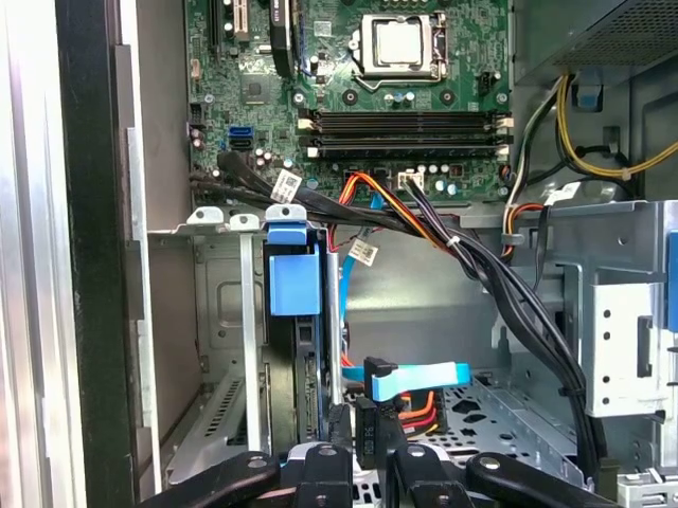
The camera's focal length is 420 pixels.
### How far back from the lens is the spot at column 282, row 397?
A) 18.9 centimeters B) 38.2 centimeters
A)

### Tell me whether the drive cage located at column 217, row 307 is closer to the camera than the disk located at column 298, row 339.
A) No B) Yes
A)

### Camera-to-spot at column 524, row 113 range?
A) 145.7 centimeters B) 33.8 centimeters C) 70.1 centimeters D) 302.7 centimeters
B)

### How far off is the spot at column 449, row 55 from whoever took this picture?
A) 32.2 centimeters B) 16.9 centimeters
A)

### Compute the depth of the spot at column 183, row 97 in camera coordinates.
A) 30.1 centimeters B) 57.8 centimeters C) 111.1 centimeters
A)

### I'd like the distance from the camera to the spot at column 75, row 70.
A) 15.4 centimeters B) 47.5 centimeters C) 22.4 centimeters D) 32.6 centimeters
A)

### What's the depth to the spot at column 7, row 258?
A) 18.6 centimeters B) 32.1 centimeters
B)

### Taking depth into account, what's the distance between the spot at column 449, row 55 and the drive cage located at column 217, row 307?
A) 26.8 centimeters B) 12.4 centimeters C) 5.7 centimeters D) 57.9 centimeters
A)

